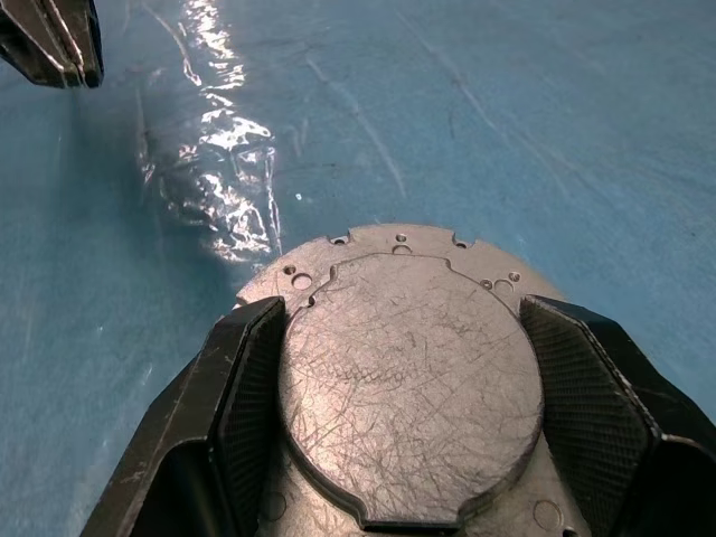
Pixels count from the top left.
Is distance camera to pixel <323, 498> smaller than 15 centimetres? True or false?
True

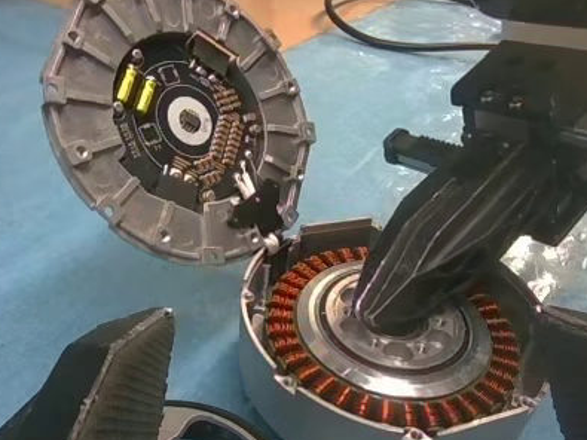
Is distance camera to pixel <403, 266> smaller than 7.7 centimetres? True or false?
False

